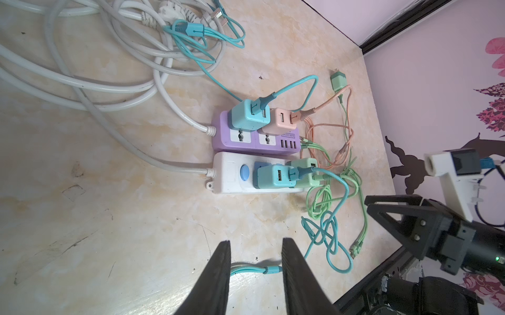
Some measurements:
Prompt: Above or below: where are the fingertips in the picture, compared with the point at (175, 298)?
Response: above

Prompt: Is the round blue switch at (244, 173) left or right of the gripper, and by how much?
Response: 13 millimetres left

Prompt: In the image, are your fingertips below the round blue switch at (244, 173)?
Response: yes

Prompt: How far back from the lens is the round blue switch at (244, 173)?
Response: 241 millimetres

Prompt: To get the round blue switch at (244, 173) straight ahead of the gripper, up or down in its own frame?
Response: down

